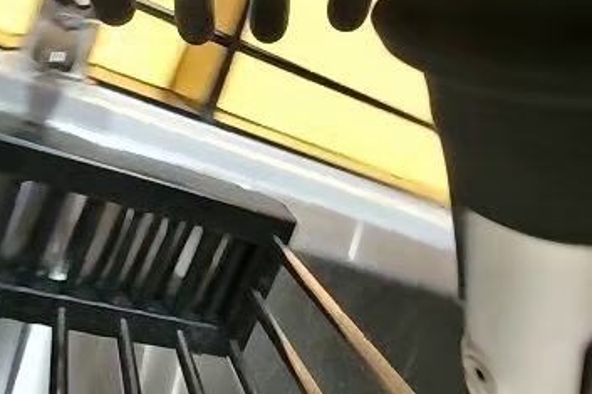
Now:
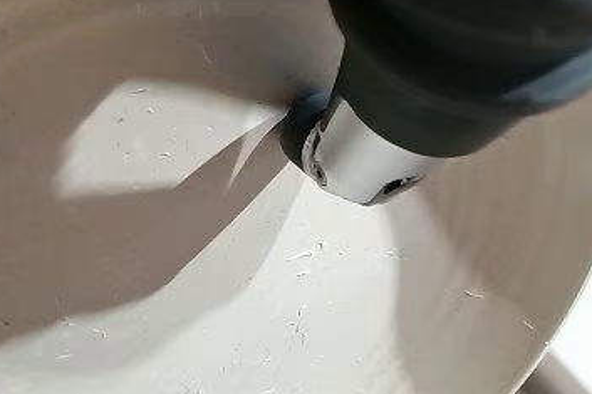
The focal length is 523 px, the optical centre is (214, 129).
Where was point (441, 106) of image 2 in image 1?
on the gripper
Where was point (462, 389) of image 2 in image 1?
out of view
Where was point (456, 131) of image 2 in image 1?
on the gripper
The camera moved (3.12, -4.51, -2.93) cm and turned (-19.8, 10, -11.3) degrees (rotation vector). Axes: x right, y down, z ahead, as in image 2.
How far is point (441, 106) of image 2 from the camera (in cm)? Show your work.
In image 1: it moves with the camera, so can't triangulate
Estimated depth ≈ 7.5 cm
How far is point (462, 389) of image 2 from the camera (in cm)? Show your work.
In image 1: out of view, so can't triangulate
Estimated depth ≈ 16.5 cm
